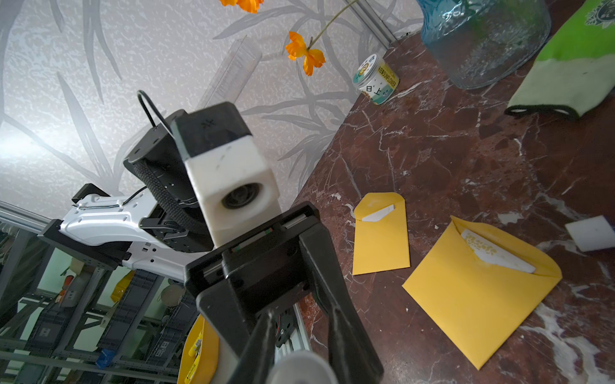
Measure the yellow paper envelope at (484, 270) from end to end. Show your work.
Physical span ≈ 12.2 cm
Opposite edges: (437, 324), (515, 237)
Apparent span = sqrt((515 - 437)^2 + (324 - 237)^2) = 117 px
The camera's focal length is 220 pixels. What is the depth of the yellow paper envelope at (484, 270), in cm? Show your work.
Distance from the camera = focal length * physical span / apparent span = 220 * 12.2 / 117 = 22.9 cm
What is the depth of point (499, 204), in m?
0.26
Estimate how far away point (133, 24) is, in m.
0.58
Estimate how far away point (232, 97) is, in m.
0.68
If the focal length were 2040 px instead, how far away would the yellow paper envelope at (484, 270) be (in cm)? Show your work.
Distance from the camera = focal length * physical span / apparent span = 2040 * 12.2 / 117 = 212.7 cm
